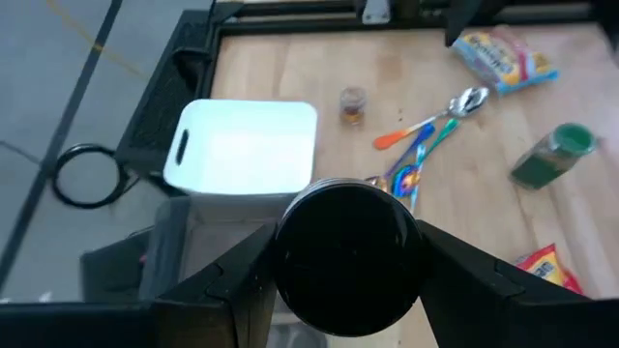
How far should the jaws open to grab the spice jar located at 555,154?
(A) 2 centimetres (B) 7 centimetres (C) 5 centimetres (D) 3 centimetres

(C) 5 centimetres

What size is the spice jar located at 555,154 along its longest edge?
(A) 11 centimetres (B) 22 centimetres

(A) 11 centimetres

